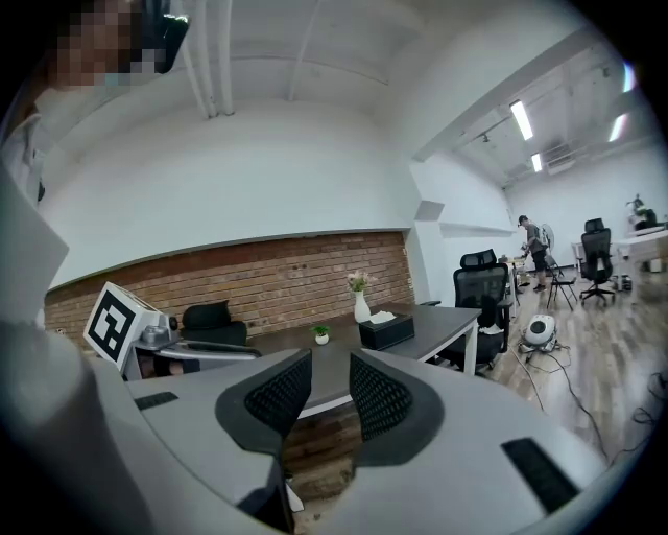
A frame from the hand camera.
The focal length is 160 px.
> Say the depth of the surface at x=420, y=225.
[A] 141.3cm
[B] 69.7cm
[A]
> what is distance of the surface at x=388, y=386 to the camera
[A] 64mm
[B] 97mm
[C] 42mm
[A]
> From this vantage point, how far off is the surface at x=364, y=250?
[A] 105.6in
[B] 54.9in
[B]
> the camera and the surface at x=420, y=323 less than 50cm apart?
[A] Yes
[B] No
[B]
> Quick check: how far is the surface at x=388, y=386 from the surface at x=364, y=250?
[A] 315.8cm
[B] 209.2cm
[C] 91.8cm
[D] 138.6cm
[D]
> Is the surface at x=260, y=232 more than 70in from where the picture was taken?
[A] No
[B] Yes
[A]
